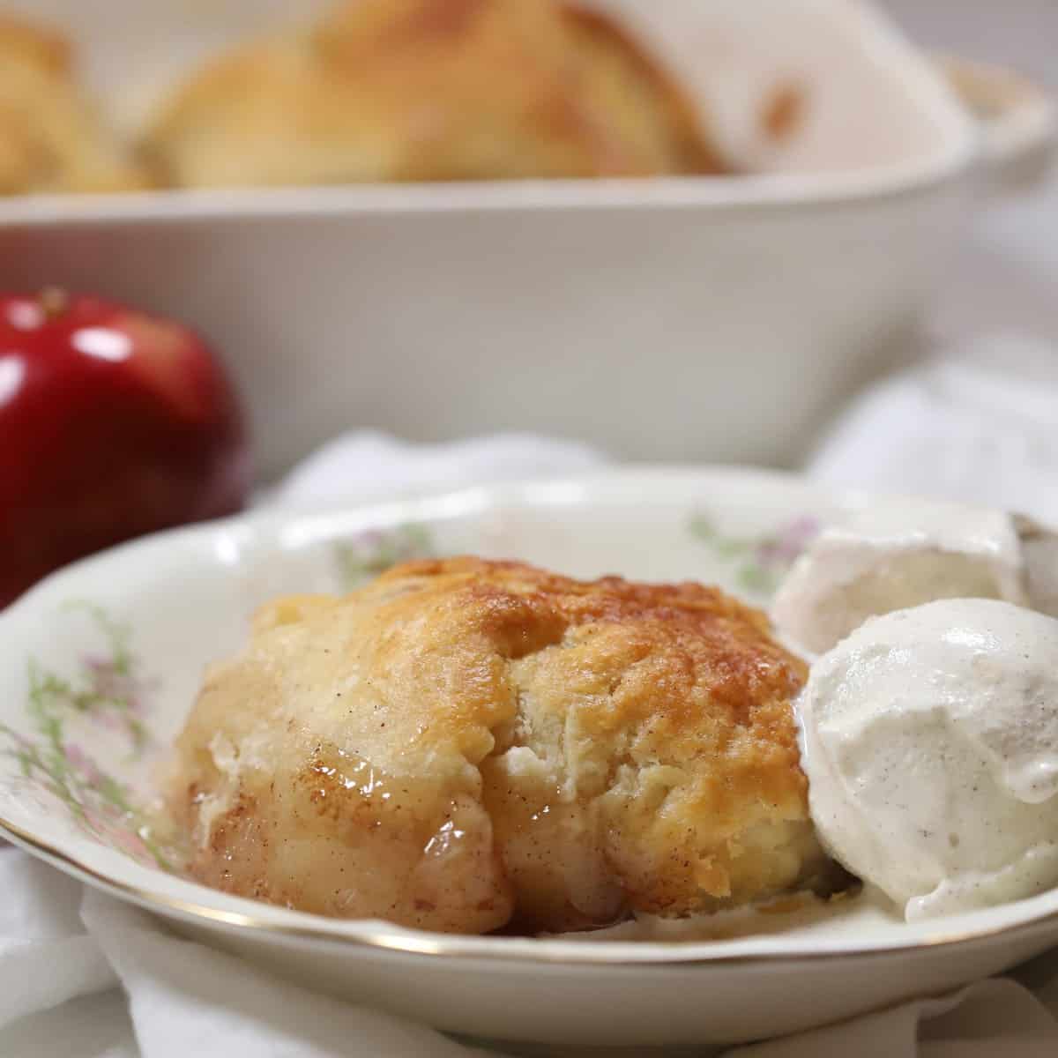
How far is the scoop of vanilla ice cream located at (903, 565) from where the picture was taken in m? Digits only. 0.410
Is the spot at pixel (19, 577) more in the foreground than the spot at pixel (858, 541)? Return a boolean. False
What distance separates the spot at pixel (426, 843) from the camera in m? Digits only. 0.363
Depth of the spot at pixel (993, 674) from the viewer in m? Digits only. 0.371
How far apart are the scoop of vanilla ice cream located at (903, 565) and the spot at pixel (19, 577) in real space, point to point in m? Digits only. 0.221
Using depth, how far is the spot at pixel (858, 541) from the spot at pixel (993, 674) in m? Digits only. 0.052
